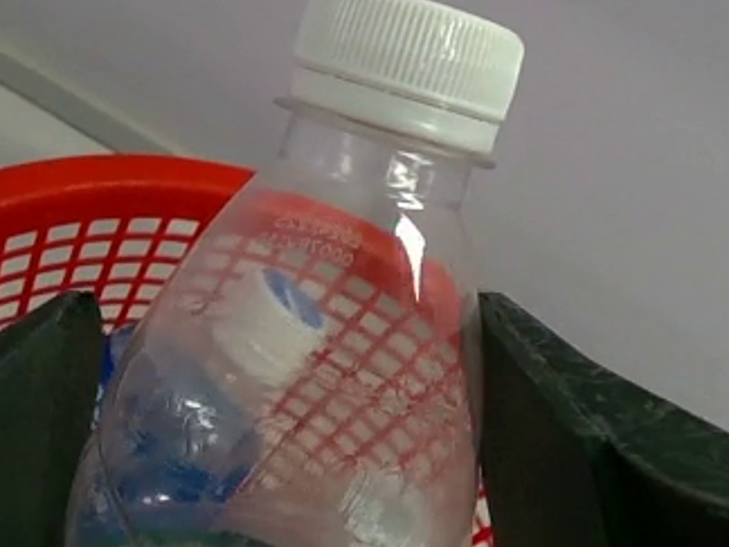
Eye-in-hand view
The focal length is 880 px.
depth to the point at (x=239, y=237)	123 mm.
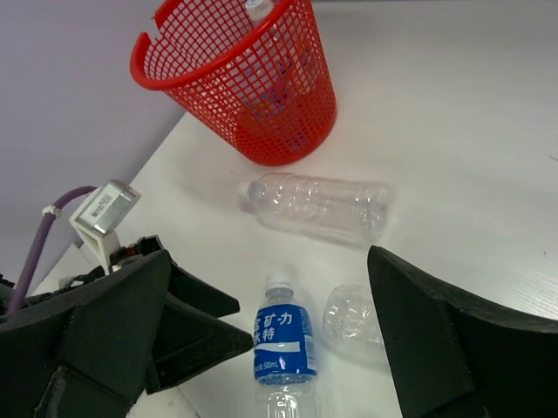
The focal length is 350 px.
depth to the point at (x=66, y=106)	602 mm.
